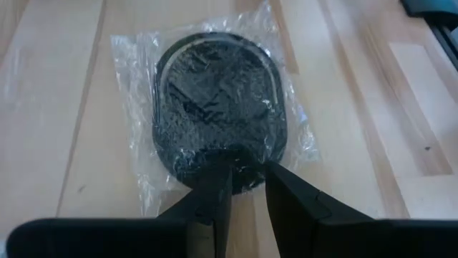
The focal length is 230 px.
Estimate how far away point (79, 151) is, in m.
0.11
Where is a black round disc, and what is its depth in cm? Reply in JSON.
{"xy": [220, 117], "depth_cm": 12.6}
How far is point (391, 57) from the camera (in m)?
0.18
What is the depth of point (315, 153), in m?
0.14
